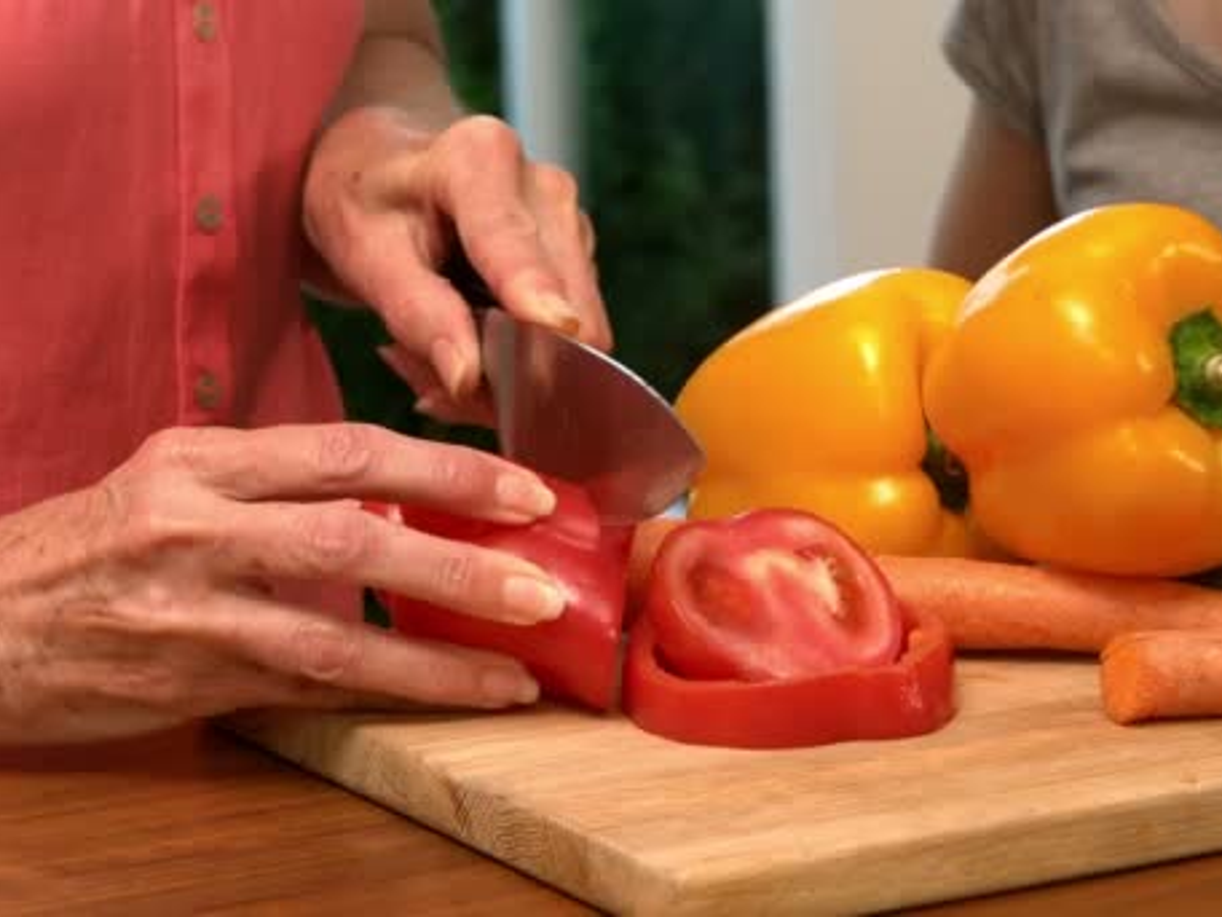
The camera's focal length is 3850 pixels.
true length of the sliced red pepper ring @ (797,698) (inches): 3
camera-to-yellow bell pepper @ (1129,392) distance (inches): 35
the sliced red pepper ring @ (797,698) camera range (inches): 32
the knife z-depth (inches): 33
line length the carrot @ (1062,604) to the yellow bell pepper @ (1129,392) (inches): 2
